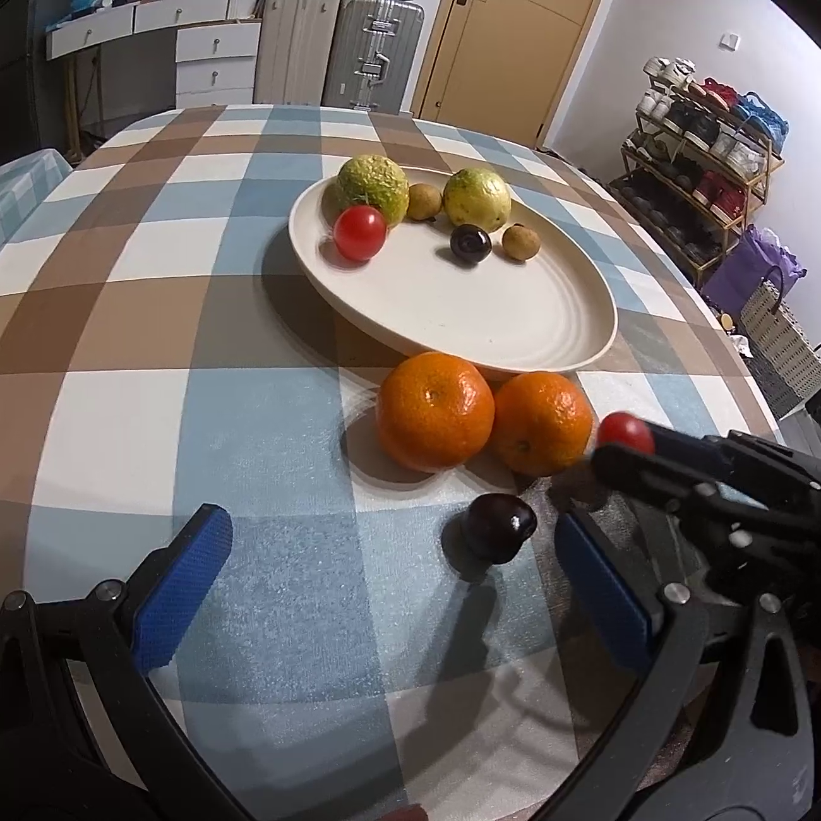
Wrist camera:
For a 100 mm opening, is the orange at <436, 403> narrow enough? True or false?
true
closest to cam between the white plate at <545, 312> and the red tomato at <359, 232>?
red tomato
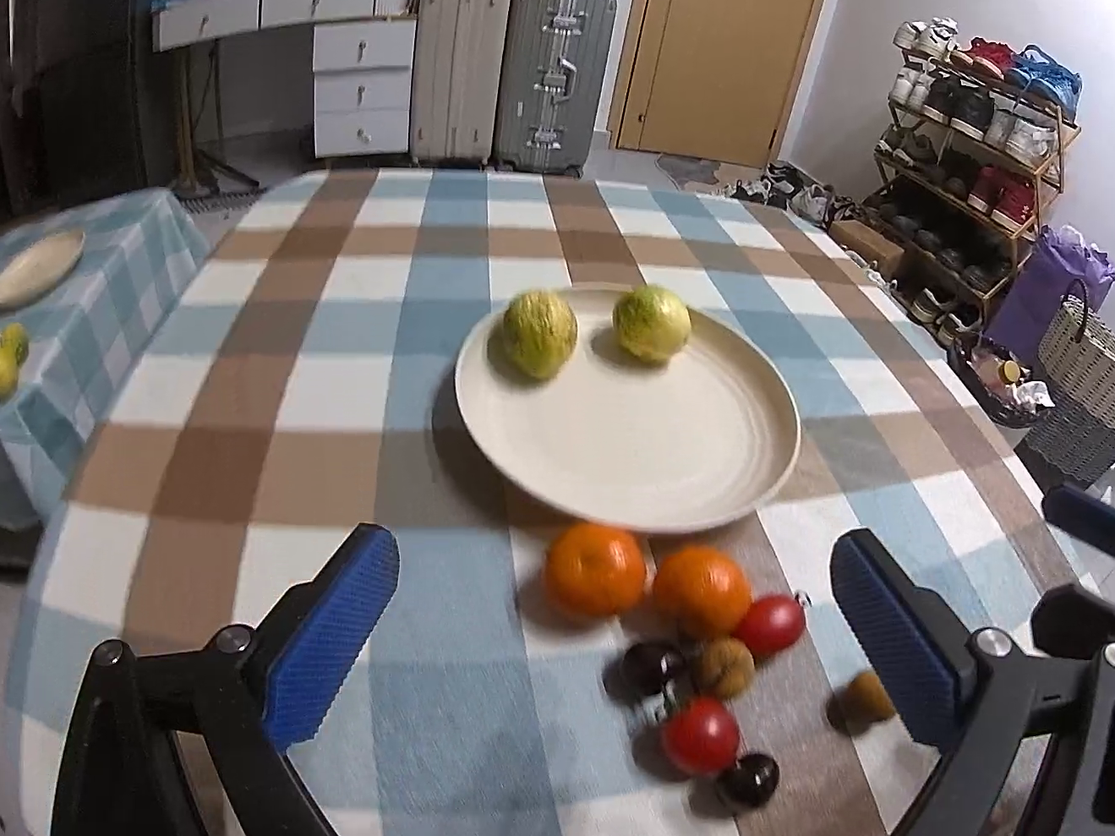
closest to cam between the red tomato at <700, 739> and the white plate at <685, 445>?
red tomato
